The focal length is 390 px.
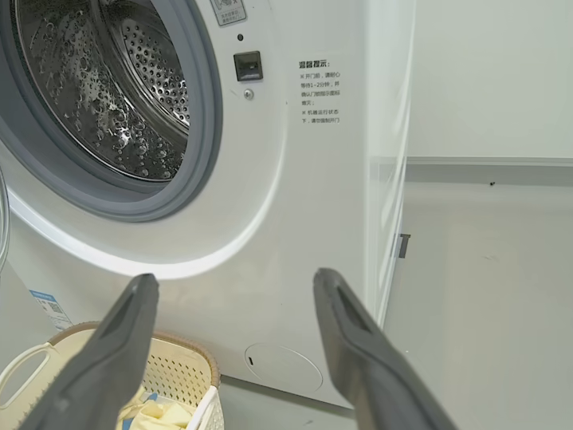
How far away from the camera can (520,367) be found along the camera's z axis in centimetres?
57.5

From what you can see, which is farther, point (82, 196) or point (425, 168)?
point (425, 168)

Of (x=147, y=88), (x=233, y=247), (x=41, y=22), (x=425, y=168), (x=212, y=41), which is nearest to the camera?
(x=212, y=41)

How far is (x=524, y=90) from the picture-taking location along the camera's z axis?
0.818 metres

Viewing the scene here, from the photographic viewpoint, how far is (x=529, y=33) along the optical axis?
2.506ft

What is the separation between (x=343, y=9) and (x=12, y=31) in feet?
1.335

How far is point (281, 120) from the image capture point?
31.7 cm

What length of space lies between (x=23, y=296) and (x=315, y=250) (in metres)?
0.788

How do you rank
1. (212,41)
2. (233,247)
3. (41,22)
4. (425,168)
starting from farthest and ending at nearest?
(425,168), (41,22), (233,247), (212,41)

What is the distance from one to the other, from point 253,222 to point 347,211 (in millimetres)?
95

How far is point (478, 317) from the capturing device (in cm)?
65.7

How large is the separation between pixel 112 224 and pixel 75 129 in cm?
15.7

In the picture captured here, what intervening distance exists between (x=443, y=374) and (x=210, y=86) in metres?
0.501

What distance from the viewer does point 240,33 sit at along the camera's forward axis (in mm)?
300

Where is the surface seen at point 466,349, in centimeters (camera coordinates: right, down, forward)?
(26.3, 19.8, 60.9)

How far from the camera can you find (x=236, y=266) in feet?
1.387

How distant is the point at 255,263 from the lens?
410 millimetres

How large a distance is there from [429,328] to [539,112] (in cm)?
49.7

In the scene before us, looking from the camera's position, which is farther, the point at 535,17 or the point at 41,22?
the point at 535,17

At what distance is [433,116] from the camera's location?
2.893ft

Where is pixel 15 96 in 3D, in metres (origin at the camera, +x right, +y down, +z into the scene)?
(-0.331, -0.146, 0.452)

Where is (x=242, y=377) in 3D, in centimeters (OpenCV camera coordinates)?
(-6.3, 23.5, 56.1)

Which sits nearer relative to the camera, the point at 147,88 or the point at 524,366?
the point at 524,366
